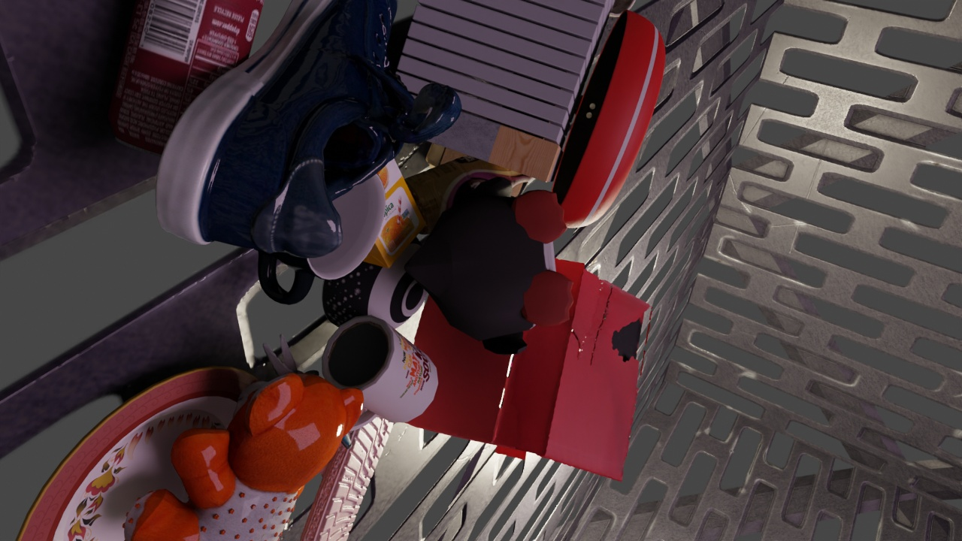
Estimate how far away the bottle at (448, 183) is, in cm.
70.4
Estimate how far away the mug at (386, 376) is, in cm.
64.4
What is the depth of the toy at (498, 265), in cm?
66.6
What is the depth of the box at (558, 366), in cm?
75.5
